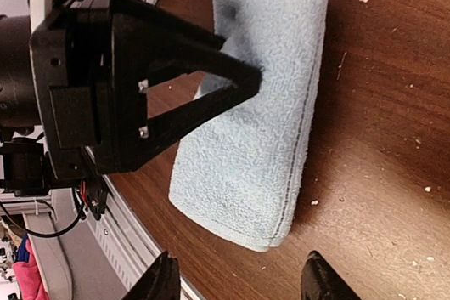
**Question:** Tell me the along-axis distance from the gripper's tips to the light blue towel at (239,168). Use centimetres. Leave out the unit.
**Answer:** 7.7

